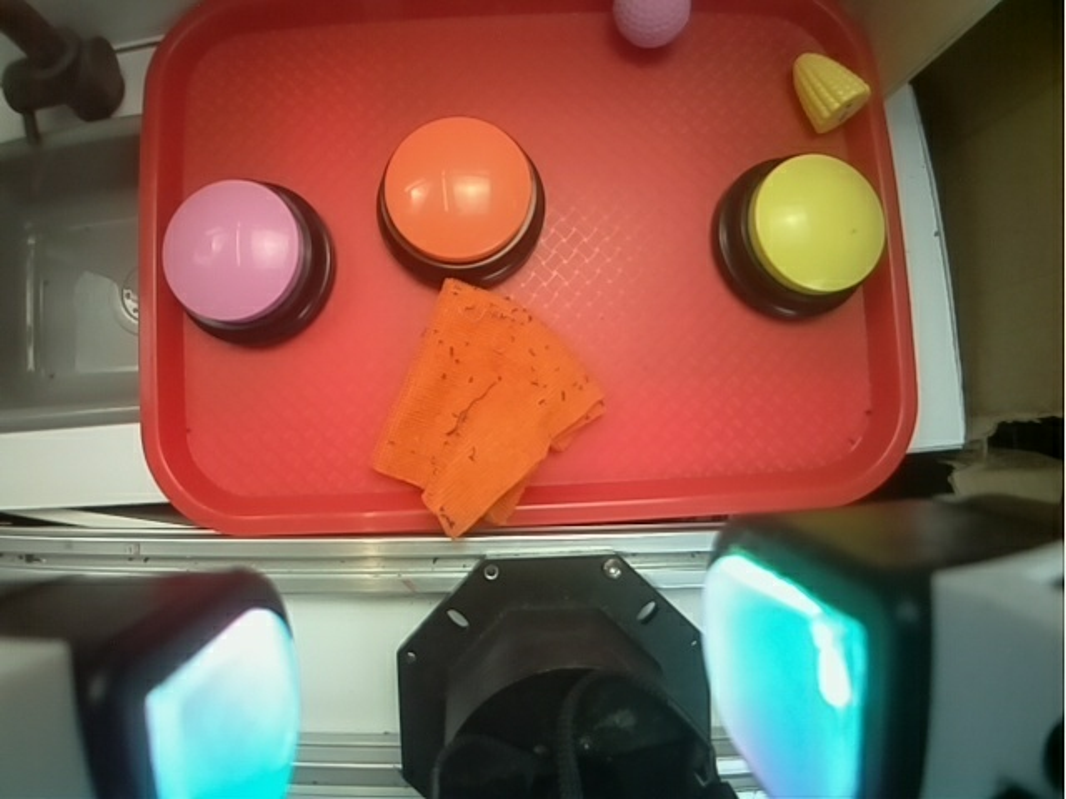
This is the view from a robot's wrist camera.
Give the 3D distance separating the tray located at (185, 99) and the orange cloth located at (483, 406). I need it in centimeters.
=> 24.4 cm
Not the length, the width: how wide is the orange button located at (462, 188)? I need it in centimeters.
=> Approximately 7.5 cm.
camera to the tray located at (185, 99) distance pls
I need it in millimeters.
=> 292 mm, roughly.
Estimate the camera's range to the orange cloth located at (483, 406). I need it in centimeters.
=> Maybe 26.7 cm.
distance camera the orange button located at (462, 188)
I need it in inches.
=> Close to 10.3 in.
